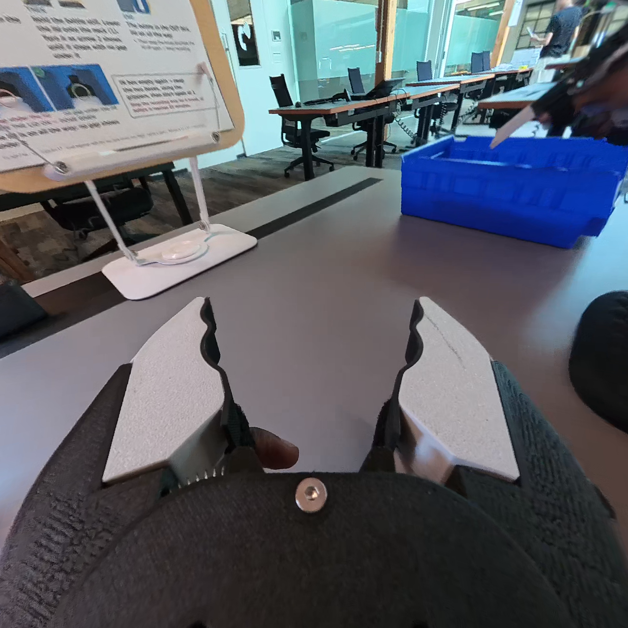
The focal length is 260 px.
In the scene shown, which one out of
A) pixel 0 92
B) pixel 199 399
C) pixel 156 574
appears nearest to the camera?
pixel 156 574

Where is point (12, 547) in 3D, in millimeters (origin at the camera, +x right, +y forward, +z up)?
(-53, 46, -41)

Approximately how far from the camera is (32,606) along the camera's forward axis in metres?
0.040

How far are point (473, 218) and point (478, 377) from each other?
450 millimetres

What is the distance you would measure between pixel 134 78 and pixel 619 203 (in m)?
0.788

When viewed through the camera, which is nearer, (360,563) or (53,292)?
(360,563)

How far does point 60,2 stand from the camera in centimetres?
26.6

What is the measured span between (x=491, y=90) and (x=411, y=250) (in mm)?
5668

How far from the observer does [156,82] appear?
0.331 m

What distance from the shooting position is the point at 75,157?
0.952ft

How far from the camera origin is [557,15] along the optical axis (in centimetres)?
259.7

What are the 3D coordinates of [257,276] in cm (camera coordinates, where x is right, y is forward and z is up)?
(-8.4, 39.1, 5.5)

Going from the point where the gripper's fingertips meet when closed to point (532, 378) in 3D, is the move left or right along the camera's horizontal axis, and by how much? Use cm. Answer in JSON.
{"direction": "right", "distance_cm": 19.0}

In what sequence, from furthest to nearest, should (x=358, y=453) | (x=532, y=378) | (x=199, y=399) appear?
(x=532, y=378) → (x=358, y=453) → (x=199, y=399)

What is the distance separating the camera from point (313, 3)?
13.344 ft

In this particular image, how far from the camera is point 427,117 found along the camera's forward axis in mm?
3519

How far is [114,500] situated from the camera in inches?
2.06

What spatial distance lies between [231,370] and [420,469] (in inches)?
8.75

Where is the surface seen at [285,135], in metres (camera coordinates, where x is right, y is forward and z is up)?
(-0.367, 3.341, 2.258)

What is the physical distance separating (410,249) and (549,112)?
22.0cm

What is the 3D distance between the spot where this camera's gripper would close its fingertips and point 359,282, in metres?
0.227

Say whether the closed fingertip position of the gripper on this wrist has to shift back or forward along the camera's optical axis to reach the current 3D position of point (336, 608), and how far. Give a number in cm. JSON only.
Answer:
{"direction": "back", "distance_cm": 10.6}

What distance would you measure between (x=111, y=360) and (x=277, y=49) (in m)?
6.100

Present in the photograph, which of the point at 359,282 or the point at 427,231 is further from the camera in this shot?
the point at 427,231

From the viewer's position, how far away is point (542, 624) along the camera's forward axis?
0.036 m

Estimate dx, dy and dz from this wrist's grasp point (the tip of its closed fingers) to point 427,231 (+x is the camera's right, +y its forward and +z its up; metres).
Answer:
(0.198, 0.313, 0.133)

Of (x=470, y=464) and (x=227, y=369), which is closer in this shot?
(x=470, y=464)
